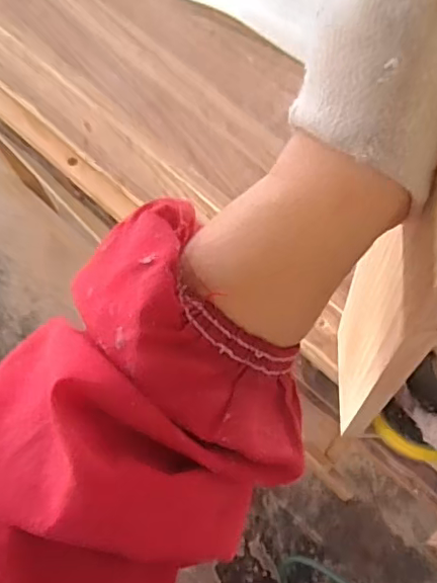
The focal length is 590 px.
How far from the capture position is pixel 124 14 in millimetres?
725

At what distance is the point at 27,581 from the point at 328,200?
15.9 cm

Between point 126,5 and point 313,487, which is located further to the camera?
point 313,487

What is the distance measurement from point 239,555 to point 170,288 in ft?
4.08

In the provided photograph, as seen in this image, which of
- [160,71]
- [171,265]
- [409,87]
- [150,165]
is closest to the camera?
[409,87]

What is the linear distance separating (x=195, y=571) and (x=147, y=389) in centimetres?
119.4

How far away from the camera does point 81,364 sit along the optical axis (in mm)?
189

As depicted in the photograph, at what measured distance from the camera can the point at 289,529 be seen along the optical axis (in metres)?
1.28

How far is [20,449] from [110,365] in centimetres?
4.3

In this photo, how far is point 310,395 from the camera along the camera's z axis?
0.56 meters

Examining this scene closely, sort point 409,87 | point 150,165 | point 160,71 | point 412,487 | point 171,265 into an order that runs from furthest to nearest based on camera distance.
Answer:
1. point 160,71
2. point 150,165
3. point 412,487
4. point 171,265
5. point 409,87

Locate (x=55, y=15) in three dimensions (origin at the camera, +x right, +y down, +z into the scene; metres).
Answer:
(-0.179, -0.302, 0.729)

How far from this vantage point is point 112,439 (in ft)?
0.59

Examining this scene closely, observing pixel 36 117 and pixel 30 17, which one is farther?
pixel 30 17

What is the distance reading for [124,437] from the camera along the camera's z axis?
0.602 ft

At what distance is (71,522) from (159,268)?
0.08m

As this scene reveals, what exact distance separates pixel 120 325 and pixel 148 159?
1.501 feet

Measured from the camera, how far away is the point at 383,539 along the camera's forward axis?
4.091 ft

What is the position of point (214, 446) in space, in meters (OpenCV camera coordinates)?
(-0.001, 0.052, 0.191)

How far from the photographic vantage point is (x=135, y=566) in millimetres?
208

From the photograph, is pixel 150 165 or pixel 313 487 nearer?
pixel 150 165

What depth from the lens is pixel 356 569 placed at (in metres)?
1.24

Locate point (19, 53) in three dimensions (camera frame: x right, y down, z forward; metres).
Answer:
(-0.209, -0.248, 0.692)
